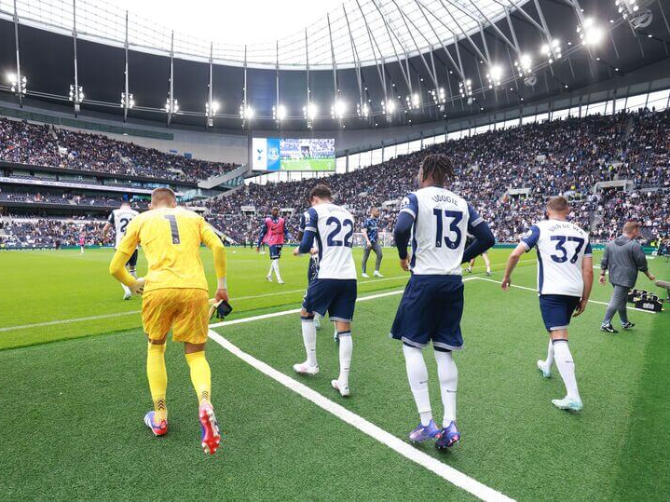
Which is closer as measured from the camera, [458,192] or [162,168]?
[458,192]

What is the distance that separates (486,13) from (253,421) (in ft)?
139

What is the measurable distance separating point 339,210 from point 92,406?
318cm

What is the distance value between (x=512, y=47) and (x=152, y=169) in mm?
54599

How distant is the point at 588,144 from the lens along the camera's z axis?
36.7 m

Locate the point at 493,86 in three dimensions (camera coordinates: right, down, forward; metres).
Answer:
(17.17, -17.84, 37.86)

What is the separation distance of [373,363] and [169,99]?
61.6m

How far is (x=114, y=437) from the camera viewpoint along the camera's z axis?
118 inches

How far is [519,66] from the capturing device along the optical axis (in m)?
35.2

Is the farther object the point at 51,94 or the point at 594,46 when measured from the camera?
the point at 51,94

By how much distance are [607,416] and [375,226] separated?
9477 millimetres

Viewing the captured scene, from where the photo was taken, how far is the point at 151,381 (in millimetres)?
3078

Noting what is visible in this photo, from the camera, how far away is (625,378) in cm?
424

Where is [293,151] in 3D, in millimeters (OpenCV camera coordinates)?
(-6639, -15940, 56954)

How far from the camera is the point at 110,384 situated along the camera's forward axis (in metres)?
4.02

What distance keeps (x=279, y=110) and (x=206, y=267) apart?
1825 inches

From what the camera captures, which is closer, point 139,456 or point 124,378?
point 139,456

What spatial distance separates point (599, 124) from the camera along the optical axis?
124ft

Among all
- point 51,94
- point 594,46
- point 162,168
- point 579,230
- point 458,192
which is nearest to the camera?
point 579,230

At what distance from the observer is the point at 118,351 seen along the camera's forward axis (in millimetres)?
5046

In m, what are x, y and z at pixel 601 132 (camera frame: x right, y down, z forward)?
(28.45, -12.62, 36.97)

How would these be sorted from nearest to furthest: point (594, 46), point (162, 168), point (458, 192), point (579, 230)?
point (579, 230) → point (594, 46) → point (458, 192) → point (162, 168)

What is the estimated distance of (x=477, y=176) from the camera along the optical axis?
43158 millimetres
